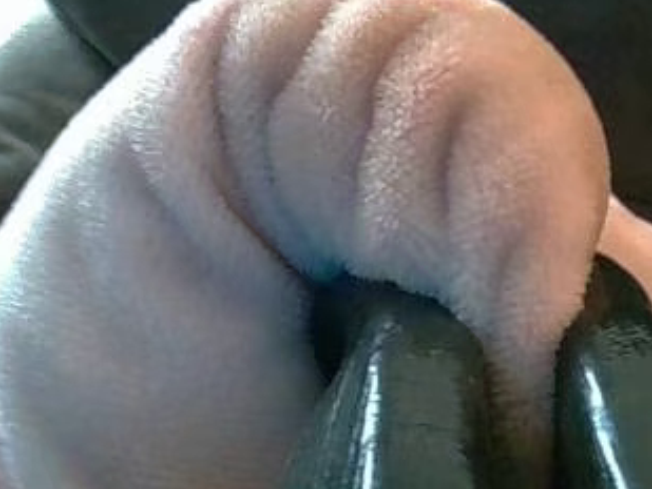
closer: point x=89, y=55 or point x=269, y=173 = point x=269, y=173
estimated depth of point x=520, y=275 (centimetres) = 7.3
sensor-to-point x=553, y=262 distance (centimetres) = 7.4
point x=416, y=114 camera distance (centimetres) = 7.9
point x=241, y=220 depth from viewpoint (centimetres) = 8.9
